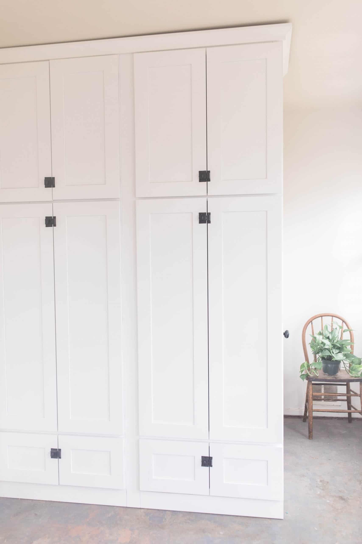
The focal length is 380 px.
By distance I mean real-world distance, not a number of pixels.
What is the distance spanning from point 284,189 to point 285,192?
0.13 feet

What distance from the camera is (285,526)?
1963 mm

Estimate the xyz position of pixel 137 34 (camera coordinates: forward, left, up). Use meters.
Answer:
(2.03, 0.23, 1.26)

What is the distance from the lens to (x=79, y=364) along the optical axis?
7.06ft

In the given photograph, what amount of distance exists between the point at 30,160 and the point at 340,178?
2423 millimetres

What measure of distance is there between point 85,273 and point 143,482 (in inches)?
47.0

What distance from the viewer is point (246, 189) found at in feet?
6.52

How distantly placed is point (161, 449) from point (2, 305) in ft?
3.99

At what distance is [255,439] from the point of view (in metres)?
2.01

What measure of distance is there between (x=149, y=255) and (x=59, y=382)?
89 centimetres

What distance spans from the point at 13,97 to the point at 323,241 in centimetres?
251

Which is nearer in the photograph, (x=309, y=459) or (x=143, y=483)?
(x=143, y=483)

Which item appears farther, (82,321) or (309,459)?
(309,459)

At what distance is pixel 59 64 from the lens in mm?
2115

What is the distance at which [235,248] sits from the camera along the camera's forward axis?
2014mm

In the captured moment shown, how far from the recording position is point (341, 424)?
3186 millimetres

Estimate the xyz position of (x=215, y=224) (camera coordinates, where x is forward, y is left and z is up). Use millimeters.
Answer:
(2018, -180, 252)

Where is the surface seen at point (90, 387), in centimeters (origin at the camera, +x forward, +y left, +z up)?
(214, 51, -64)

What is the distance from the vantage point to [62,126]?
212 centimetres

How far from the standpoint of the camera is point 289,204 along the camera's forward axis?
3277 millimetres
